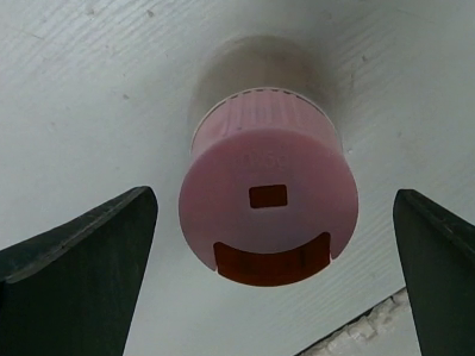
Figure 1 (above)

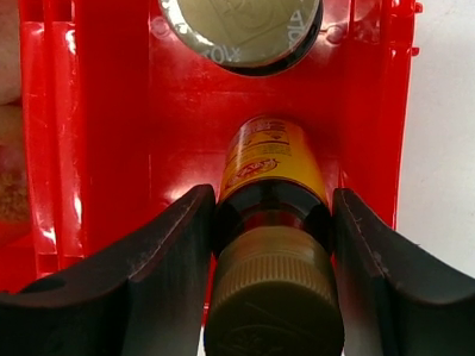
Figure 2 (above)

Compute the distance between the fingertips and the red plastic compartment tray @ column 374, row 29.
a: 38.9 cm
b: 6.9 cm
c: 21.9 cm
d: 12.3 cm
b
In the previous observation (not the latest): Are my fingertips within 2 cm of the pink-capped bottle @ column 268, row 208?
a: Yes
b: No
b
